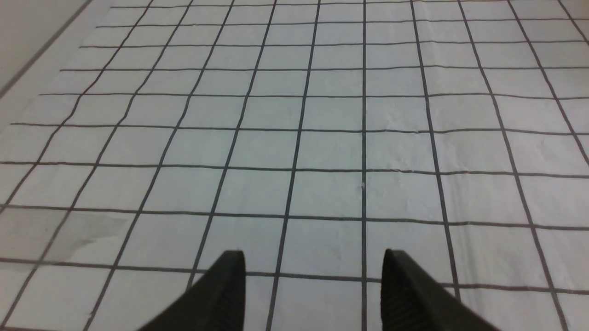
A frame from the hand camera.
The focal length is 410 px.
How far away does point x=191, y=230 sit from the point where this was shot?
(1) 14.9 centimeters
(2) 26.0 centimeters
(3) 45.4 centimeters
2
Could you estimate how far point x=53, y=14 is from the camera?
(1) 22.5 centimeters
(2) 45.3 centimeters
2
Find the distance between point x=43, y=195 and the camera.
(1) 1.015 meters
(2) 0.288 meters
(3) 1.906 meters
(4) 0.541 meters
2
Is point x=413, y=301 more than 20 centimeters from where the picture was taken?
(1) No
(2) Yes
1
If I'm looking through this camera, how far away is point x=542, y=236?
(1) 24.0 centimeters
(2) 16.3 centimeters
1
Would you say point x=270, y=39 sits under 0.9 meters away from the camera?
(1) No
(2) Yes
2
